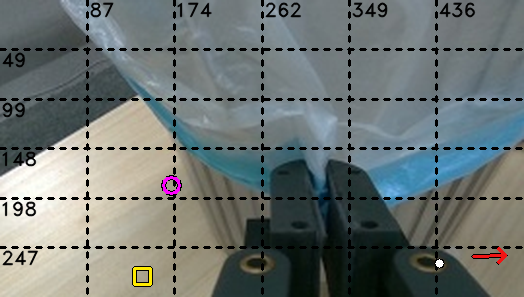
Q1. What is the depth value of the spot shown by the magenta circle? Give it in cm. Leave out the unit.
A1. 30.3

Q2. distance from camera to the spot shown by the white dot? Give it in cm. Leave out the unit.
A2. 7.0

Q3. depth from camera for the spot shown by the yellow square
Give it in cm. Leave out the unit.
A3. 25.5

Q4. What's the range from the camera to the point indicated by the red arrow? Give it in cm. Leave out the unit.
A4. 24.5

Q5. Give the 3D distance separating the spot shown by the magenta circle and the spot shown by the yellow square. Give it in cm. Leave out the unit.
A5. 7.1

